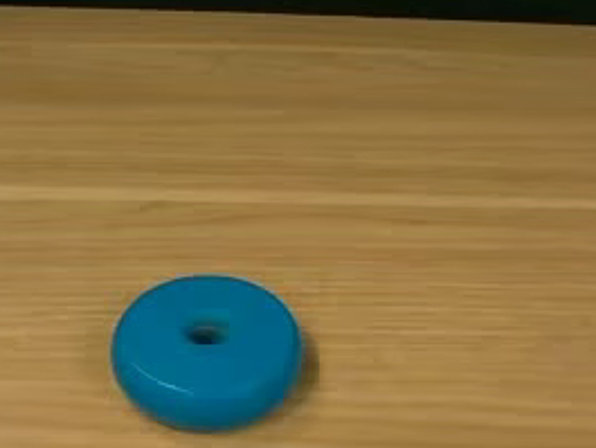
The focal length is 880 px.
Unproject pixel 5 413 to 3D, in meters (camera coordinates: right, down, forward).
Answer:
(-0.101, 0.065, 0.295)

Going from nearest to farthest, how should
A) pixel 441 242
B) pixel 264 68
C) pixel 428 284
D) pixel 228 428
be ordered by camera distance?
pixel 228 428, pixel 428 284, pixel 441 242, pixel 264 68

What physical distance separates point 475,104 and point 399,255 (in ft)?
0.52

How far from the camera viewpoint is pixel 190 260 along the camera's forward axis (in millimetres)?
374

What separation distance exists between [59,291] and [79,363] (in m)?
0.04

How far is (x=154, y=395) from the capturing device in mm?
288

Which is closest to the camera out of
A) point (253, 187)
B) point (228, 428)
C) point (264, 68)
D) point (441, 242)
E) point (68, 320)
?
point (228, 428)

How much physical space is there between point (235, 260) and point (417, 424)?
0.371 ft

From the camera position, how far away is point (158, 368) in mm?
292

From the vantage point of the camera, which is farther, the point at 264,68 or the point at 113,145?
the point at 264,68

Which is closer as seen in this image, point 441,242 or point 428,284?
point 428,284

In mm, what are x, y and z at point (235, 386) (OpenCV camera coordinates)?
(-21, 54, 288)

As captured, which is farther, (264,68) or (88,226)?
(264,68)

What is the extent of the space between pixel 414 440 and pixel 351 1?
0.45 meters

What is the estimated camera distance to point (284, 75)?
1.728 ft

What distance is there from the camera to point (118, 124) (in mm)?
468

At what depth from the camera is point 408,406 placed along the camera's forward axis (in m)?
0.31

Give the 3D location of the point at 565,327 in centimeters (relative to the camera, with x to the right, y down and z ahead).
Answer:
(10.7, 4.2, 35.1)

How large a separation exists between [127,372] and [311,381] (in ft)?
0.22

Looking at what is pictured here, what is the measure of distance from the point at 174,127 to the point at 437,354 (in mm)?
207

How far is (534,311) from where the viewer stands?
1.176 feet

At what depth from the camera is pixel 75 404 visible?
0.30 meters

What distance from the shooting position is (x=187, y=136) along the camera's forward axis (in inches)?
18.12
